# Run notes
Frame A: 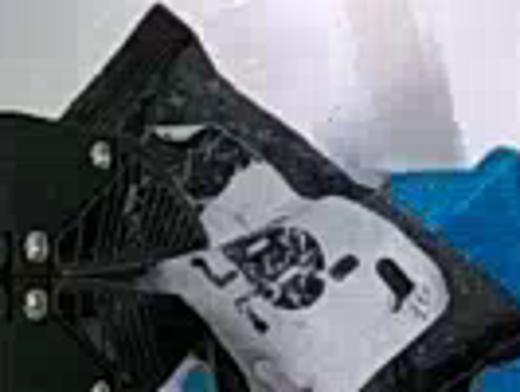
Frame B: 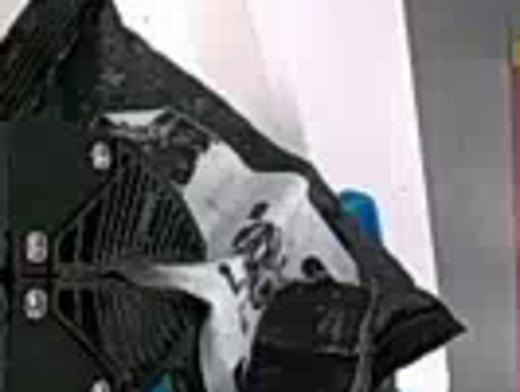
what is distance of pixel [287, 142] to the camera About 0.565 m.
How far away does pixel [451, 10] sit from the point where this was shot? About 2.335 m.
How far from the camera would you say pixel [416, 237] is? About 0.750 m.
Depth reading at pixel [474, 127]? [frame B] About 2.640 m.
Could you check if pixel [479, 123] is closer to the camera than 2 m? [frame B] Nope.
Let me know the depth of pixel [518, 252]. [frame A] About 0.497 m.
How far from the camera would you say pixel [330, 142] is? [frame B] About 0.607 m.
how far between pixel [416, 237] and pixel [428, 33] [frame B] About 1.609 m.
